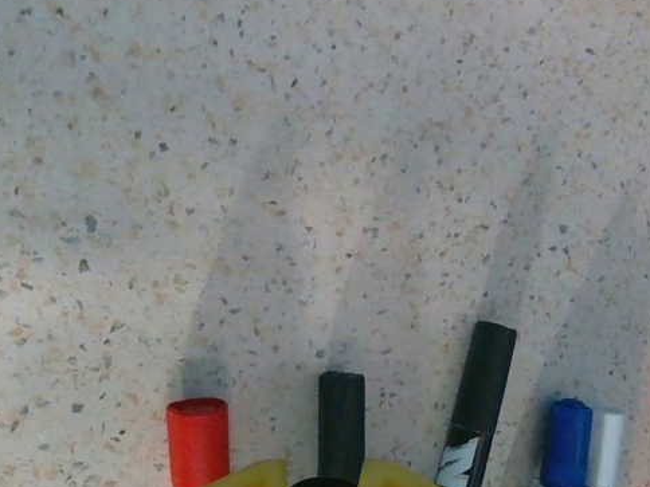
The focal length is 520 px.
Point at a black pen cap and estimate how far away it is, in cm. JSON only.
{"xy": [485, 368], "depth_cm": 18.1}
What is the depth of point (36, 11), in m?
0.14
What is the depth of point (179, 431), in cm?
14.5
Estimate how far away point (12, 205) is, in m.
0.14
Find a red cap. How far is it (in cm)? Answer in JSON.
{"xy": [196, 419], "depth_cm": 14.4}
